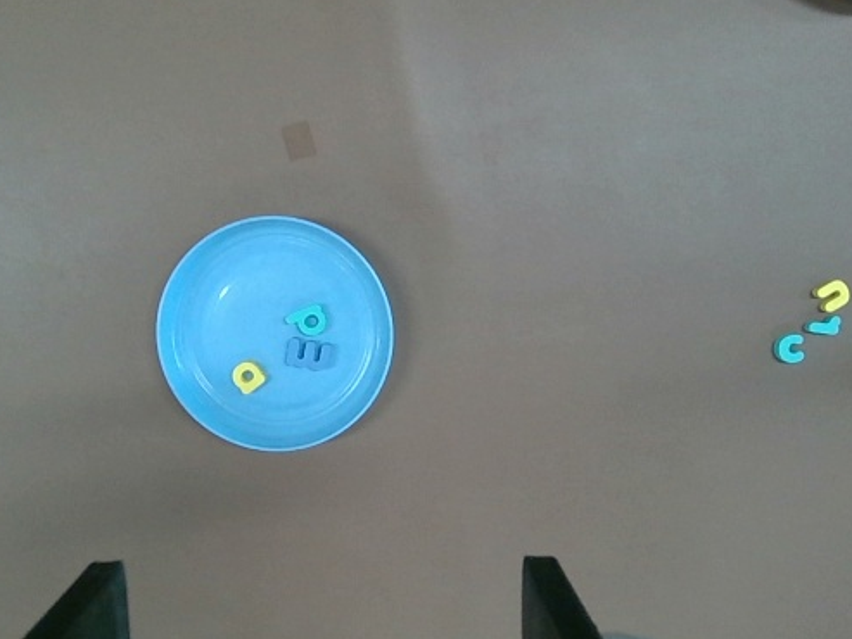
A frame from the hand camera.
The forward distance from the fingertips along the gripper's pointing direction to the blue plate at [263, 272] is 16 in.
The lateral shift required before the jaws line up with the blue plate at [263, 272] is 3 in left.
